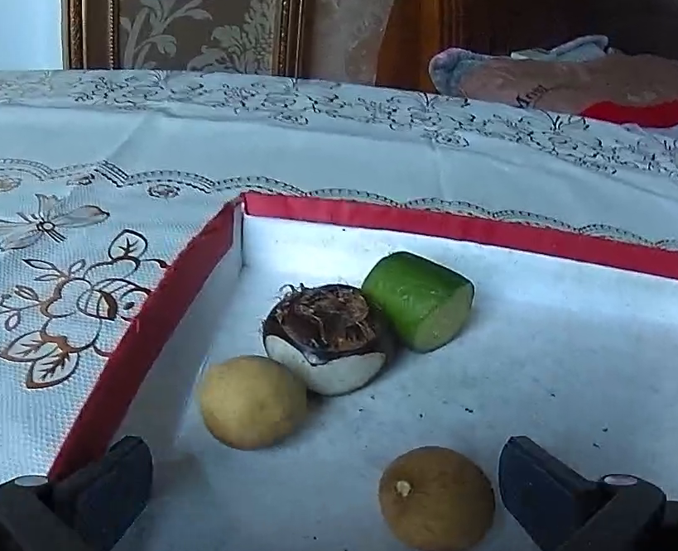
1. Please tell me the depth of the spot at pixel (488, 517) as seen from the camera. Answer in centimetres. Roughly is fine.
The depth is 15 cm.
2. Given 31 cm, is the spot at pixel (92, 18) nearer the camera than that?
Nope.
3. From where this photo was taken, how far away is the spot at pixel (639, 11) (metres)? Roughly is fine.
Roughly 1.68 m.
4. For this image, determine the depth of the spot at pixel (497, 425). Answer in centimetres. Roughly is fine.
That's 20 cm.
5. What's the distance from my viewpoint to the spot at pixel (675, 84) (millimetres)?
The depth is 1371 mm.
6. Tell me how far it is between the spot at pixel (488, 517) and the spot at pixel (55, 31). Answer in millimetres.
That's roughly 850 mm.
